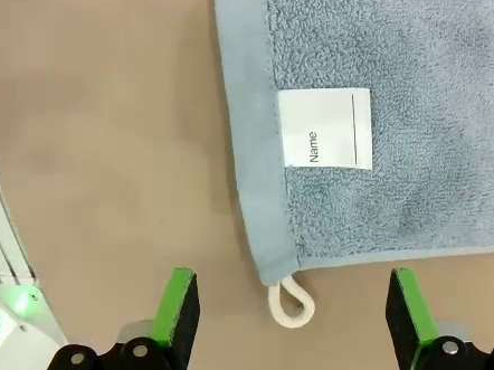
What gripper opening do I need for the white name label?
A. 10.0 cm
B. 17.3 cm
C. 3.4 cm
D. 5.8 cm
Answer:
C. 3.4 cm
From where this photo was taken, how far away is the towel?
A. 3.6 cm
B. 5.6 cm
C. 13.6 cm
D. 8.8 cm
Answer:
C. 13.6 cm
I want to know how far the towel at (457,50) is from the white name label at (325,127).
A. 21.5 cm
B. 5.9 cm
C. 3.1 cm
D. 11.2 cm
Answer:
B. 5.9 cm
